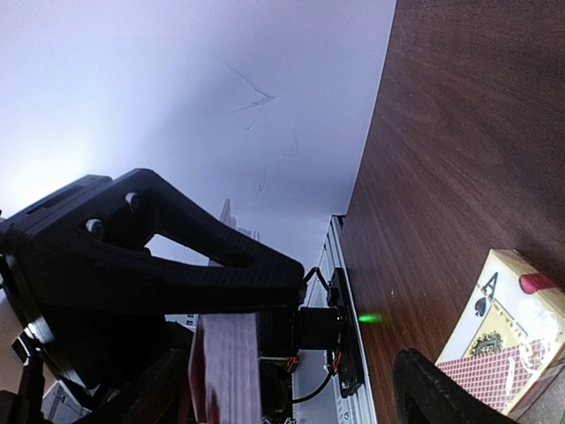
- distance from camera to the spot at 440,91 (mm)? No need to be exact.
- 217 mm.
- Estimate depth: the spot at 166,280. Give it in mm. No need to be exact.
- 70 mm.
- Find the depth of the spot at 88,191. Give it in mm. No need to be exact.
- 92 mm.
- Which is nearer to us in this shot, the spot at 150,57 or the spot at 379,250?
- The spot at 379,250.
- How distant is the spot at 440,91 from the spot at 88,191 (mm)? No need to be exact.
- 255 mm.
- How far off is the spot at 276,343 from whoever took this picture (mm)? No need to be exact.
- 370 mm.
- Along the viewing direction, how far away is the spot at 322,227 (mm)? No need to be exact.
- 582 mm.
